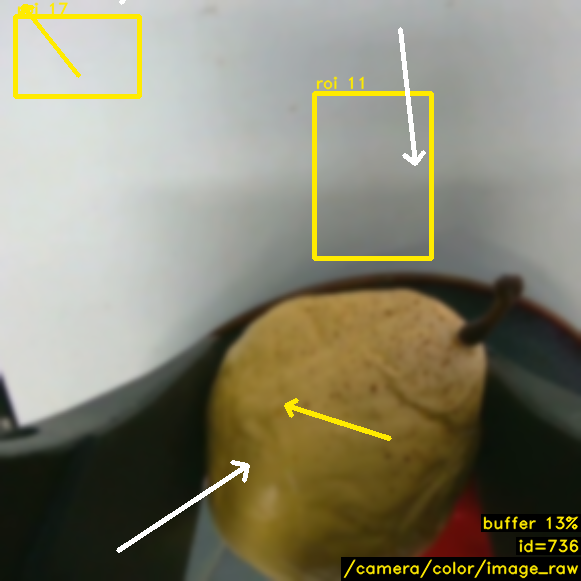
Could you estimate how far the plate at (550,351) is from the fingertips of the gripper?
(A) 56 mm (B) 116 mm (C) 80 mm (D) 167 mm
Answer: (C) 80 mm
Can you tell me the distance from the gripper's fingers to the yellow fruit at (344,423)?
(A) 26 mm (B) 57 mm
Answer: (B) 57 mm
